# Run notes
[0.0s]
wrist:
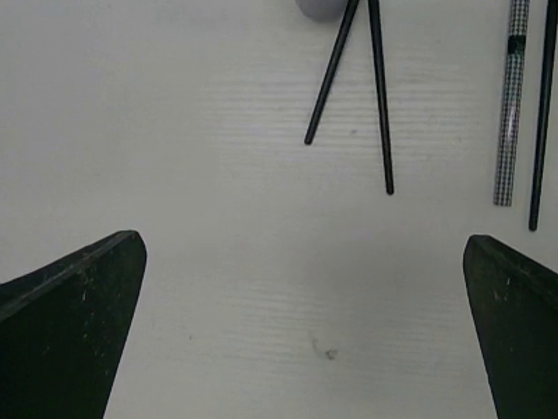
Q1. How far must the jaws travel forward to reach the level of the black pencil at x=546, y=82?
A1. approximately 15.2 centimetres

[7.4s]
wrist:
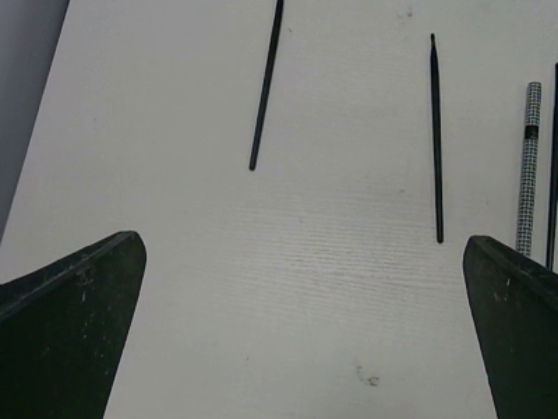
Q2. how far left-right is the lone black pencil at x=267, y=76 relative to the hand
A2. 4.0 centimetres left

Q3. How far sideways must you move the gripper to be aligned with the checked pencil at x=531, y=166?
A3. 15.0 centimetres right

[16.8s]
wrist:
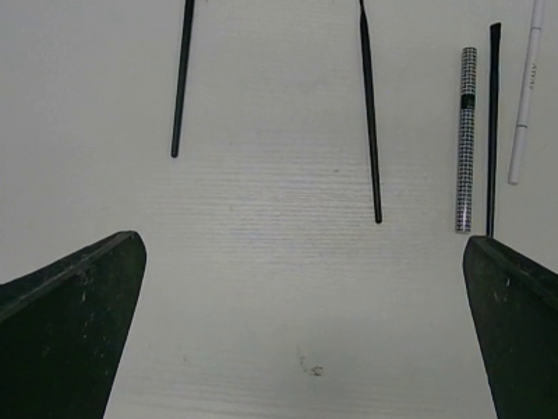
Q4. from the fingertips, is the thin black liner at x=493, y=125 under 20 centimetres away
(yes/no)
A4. no

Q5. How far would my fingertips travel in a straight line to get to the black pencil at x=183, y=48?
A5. approximately 27.5 centimetres

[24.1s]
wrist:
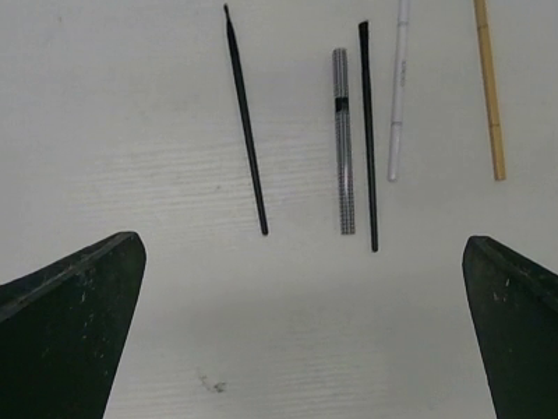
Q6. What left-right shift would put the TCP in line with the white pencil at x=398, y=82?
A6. 5.7 centimetres right

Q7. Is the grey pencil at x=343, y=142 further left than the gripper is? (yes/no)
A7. no

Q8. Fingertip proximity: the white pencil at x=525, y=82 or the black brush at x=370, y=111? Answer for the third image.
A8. the black brush

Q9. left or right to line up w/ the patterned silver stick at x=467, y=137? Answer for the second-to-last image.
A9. right

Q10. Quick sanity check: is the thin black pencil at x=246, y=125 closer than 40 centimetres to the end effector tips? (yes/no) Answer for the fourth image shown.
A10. yes

